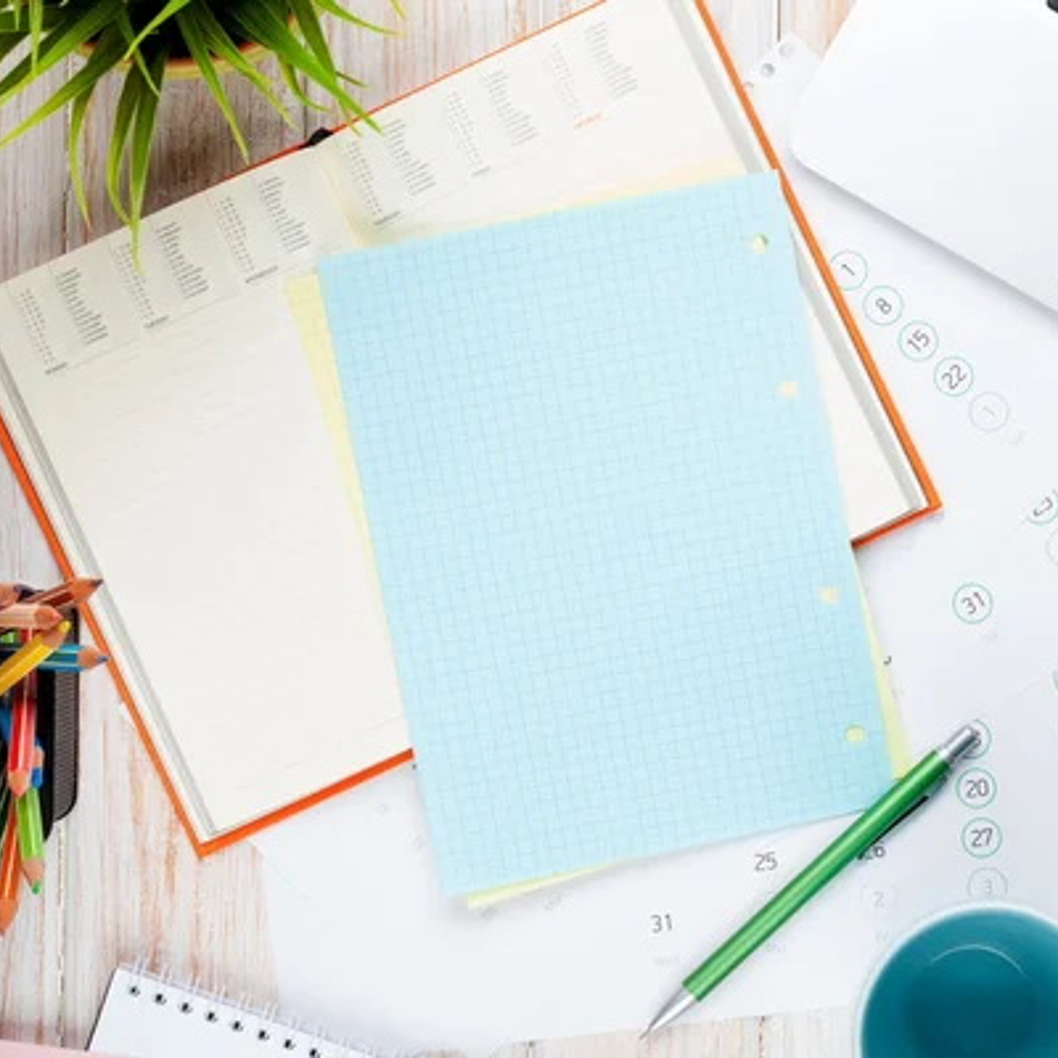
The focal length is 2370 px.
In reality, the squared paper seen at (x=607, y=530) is 0.15 meters wide.
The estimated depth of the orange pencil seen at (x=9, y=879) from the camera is 0.69 meters.
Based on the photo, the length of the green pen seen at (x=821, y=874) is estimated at 0.14 meters.
